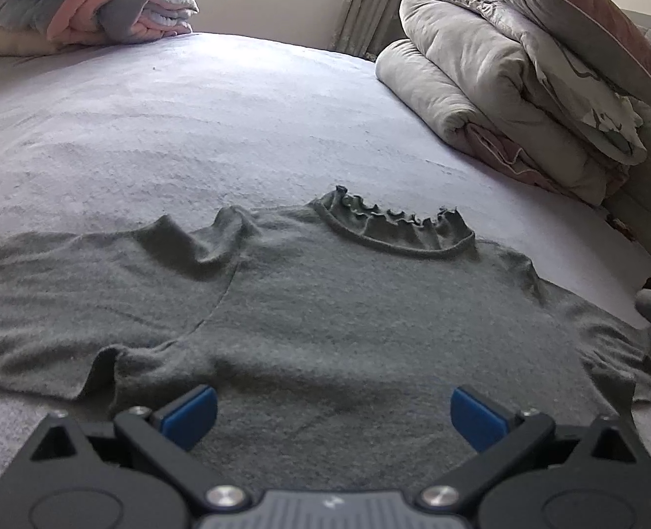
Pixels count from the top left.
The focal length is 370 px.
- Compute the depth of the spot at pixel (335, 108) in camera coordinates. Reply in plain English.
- Looking through the camera, the spot at pixel (335, 108) is about 613 millimeters away.
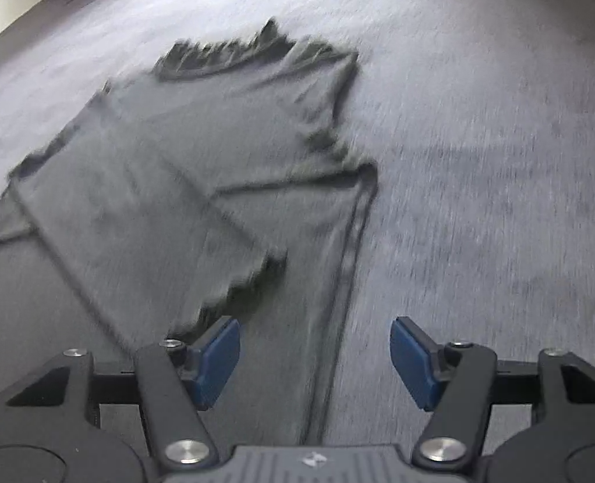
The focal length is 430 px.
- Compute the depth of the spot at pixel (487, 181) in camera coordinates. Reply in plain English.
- Looking through the camera, the spot at pixel (487, 181) is about 235 millimeters away.
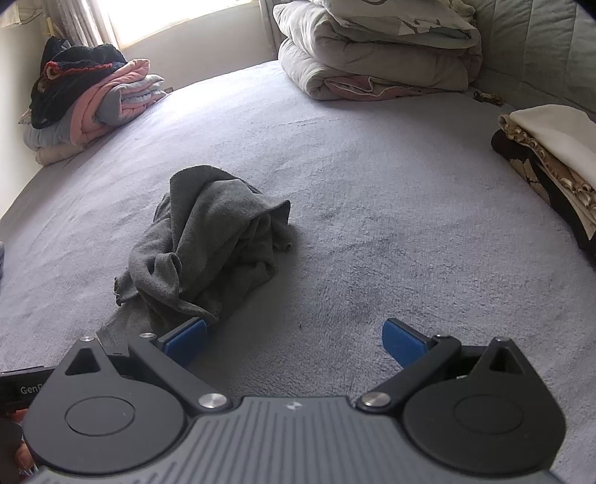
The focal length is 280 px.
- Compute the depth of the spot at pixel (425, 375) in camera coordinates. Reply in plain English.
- Looking through the camera, the spot at pixel (425, 375) is about 67 millimeters away.
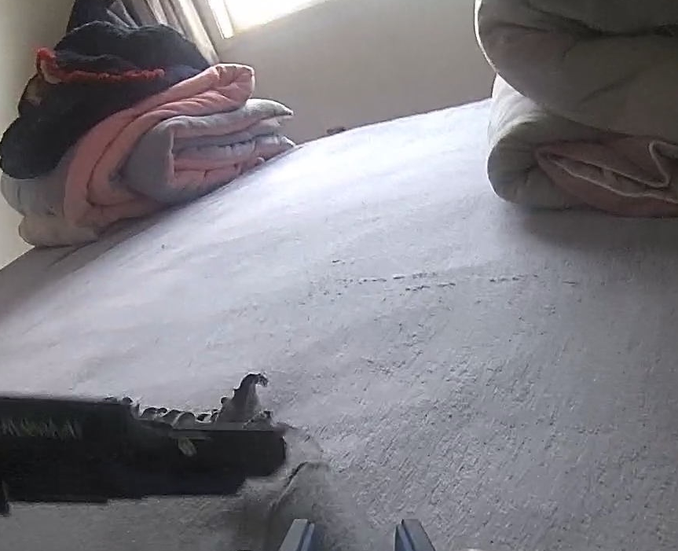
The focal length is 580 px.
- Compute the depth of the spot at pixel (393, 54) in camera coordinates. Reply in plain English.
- Looking through the camera, the spot at pixel (393, 54) is about 2334 millimeters away.
